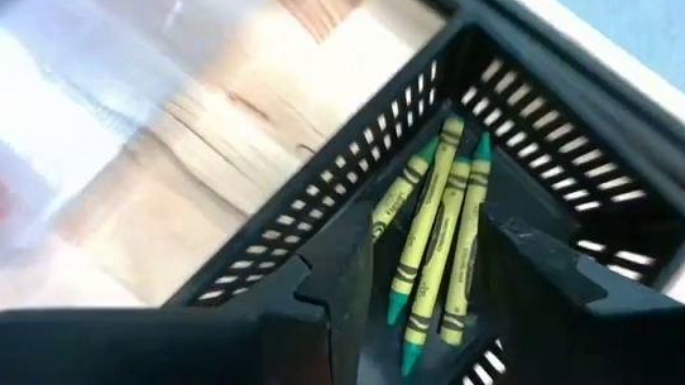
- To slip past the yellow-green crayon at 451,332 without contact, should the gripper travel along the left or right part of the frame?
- left
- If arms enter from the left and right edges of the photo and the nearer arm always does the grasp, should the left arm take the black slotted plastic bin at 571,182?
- no
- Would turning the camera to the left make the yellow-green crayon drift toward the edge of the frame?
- yes
